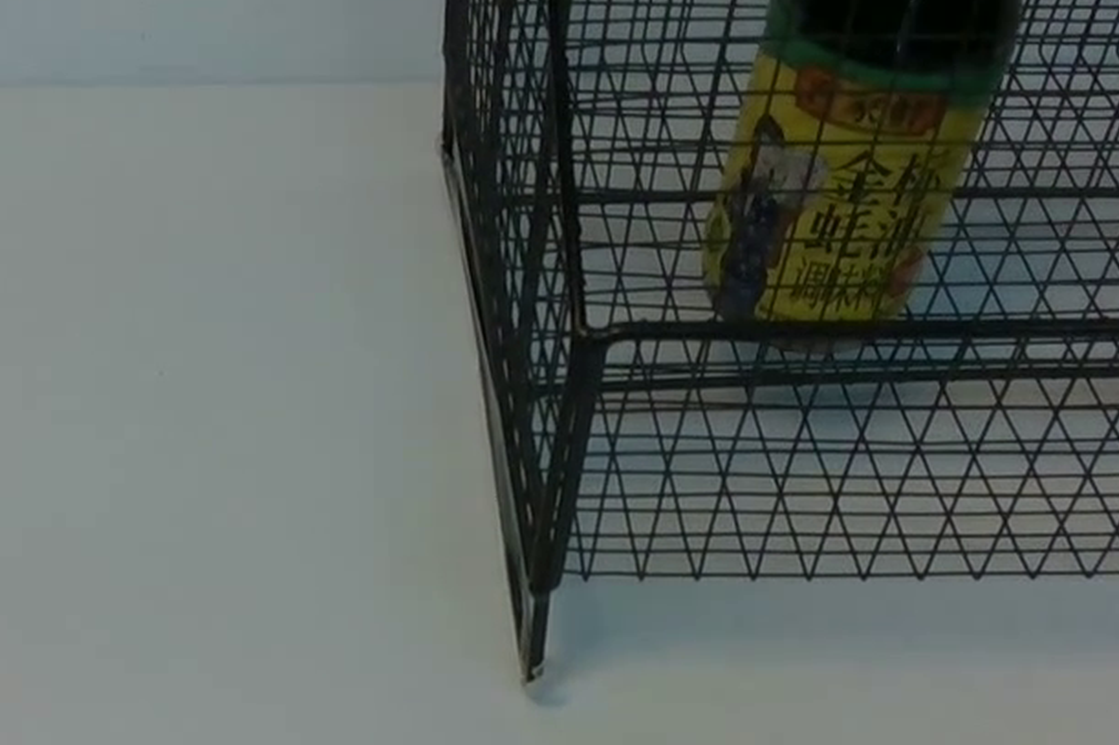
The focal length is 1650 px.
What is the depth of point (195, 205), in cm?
52.7
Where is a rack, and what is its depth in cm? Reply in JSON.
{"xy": [934, 436], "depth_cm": 46.7}
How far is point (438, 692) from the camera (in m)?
0.401
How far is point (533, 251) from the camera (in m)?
0.376
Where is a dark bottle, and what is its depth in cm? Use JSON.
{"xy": [885, 46], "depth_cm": 36.5}
